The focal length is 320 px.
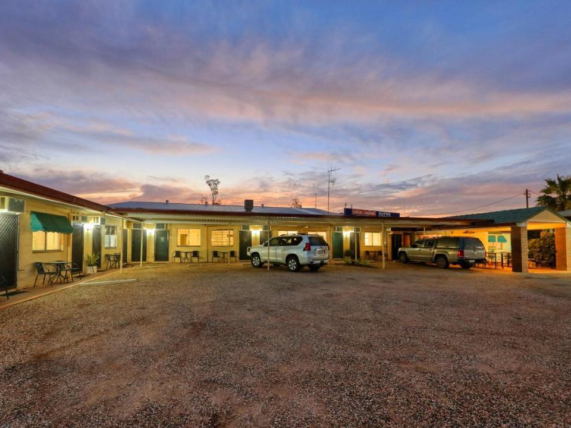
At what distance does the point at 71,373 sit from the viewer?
383 cm

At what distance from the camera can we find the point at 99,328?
18.6ft

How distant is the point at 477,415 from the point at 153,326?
509 centimetres

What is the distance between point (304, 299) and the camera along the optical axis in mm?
8540

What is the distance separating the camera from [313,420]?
116 inches

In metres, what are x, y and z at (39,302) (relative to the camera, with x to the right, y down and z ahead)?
(-6.34, 2.28, 7.90)

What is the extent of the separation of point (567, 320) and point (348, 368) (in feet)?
18.4

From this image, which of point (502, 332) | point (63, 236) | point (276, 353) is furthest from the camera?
point (63, 236)

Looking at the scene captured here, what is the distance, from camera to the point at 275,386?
359 centimetres

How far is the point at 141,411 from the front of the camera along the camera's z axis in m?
3.02

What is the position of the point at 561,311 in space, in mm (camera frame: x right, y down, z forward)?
(6262, 2239, 7486)

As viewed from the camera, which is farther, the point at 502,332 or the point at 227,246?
the point at 227,246

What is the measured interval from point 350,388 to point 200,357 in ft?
6.80

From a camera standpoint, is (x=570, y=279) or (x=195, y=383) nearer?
(x=195, y=383)

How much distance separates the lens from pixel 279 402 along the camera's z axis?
3.25 m

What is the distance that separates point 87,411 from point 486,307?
8281 millimetres

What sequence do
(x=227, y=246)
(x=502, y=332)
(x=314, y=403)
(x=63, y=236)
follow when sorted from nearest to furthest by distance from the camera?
(x=314, y=403)
(x=502, y=332)
(x=63, y=236)
(x=227, y=246)

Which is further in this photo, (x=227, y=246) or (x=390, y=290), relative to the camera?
(x=227, y=246)

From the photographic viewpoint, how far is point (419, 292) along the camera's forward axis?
9.95m

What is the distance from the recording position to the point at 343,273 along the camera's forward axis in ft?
49.7

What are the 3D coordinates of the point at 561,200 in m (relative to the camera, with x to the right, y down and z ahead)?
(24.92, -1.23, 29.81)

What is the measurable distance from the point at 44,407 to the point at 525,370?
5544 millimetres

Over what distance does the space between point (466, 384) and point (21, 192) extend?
32.9ft
